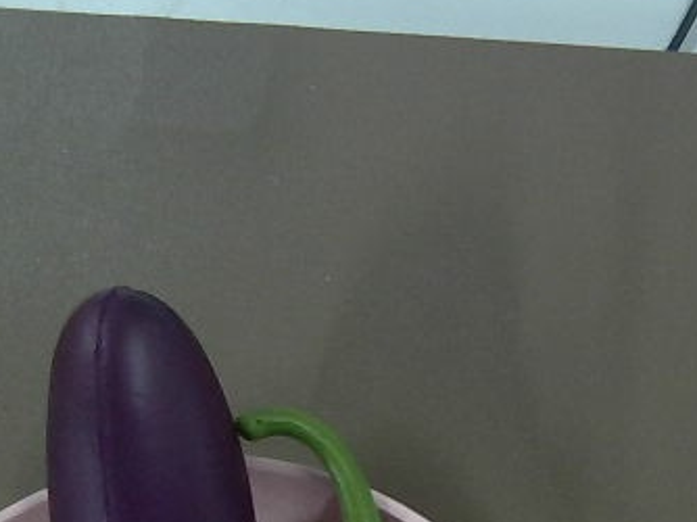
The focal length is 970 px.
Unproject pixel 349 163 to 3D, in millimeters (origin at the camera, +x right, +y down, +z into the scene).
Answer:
(1, -26, 268)

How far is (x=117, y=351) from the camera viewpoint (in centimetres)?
19.1

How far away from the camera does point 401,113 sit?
268 millimetres

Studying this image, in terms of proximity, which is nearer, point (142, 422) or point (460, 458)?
point (142, 422)

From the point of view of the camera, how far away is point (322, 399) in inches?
9.89

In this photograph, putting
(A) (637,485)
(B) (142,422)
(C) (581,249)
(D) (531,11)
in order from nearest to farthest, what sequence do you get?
(B) (142,422), (A) (637,485), (C) (581,249), (D) (531,11)

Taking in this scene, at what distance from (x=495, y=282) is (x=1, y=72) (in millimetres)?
164

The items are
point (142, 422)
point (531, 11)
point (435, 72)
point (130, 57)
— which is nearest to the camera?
point (142, 422)

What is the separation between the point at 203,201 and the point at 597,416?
0.123 meters

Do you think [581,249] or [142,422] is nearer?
[142,422]

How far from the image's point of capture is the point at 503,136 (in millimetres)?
258

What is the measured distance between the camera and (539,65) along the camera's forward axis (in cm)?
26.1

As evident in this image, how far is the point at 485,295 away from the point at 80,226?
0.386 feet

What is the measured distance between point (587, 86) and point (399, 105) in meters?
0.051

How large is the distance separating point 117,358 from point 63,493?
0.029m

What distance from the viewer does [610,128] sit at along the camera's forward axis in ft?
0.821

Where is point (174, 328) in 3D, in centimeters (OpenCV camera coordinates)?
(-3.5, 1.4, 19.9)

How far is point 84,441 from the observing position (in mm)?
189

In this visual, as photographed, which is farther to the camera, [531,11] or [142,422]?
[531,11]

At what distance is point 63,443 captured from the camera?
0.193 metres

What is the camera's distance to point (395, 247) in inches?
10.13

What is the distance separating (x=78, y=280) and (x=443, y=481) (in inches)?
4.64

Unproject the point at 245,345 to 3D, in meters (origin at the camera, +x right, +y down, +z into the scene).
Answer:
(-0.027, 0.023, 0.261)
